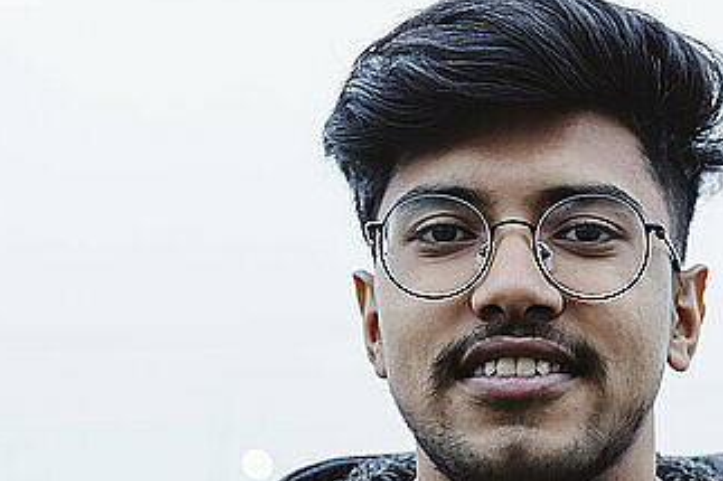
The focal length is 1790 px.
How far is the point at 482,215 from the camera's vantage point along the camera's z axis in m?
2.25

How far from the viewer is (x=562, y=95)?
7.52 feet

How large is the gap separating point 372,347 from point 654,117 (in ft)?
1.61

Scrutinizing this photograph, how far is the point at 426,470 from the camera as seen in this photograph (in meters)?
2.35

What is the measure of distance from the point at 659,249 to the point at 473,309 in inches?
10.9

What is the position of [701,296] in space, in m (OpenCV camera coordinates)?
(0.47, 0.08, 2.45)

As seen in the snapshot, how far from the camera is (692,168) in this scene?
248 cm

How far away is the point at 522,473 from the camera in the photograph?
2.16m

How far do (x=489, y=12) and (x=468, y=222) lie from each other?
0.29m

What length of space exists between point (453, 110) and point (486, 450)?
445 mm

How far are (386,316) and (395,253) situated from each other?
0.08 meters

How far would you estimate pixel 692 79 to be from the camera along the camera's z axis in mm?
2404

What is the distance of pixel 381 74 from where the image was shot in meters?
2.39

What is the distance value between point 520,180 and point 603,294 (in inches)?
7.1

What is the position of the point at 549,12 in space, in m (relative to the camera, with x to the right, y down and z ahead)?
(0.24, -0.30, 2.33)

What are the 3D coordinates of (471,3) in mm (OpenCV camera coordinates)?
(146, -316, 2395)

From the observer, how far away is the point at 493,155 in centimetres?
228

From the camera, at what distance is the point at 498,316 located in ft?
7.12
